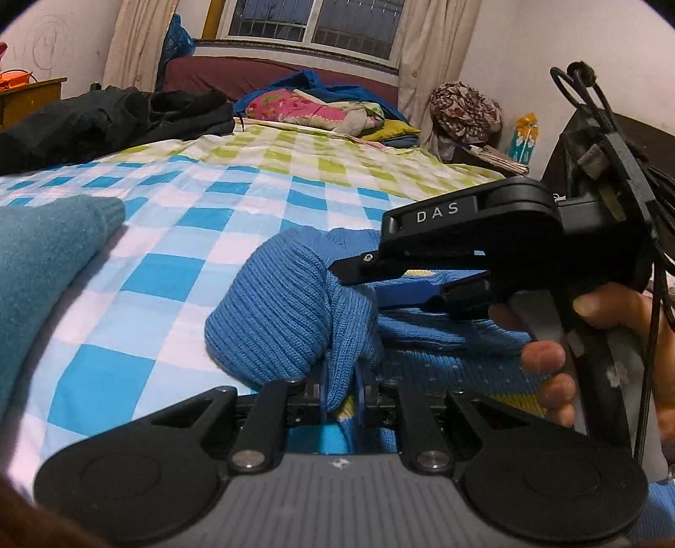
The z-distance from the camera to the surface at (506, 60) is 155.3 cm.
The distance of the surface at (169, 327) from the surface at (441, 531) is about 18.3 cm.
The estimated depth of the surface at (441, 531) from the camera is 3.9 cm.
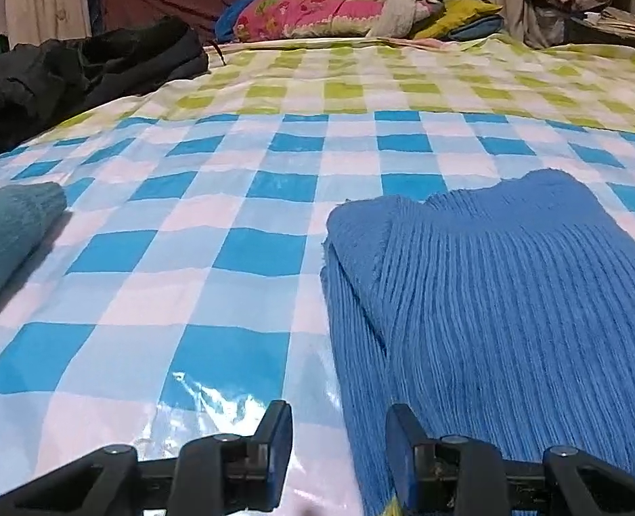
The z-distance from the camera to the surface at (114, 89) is 81.2 cm.
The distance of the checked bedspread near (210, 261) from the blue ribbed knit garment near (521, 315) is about 19.8 cm.
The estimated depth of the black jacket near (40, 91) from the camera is 66.8 cm.
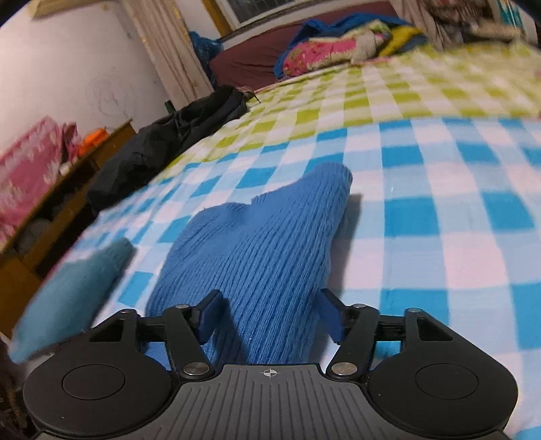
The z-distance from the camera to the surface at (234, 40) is 170.1 cm.
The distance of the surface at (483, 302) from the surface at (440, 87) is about 50.1 cm.
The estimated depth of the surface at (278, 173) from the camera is 37.1 cm.
